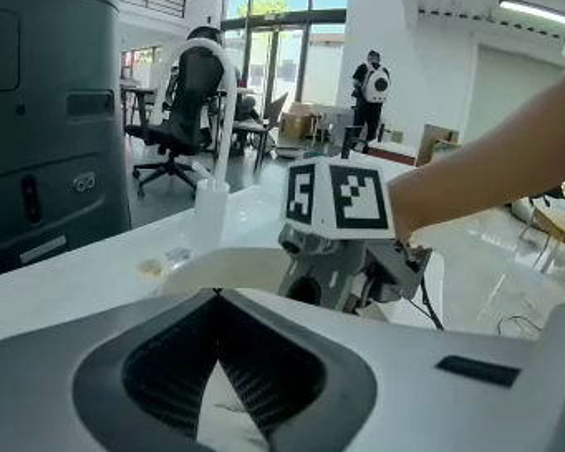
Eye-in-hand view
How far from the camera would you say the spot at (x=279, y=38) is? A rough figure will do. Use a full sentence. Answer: In this image, the depth of the spot at (x=279, y=38) is roughly 4469mm.
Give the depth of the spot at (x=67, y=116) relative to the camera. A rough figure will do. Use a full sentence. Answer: In camera coordinates, the spot at (x=67, y=116) has a depth of 295mm.
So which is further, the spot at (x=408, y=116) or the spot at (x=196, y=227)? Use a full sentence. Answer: Out of the spot at (x=408, y=116) and the spot at (x=196, y=227), the one further from the camera is the spot at (x=408, y=116).
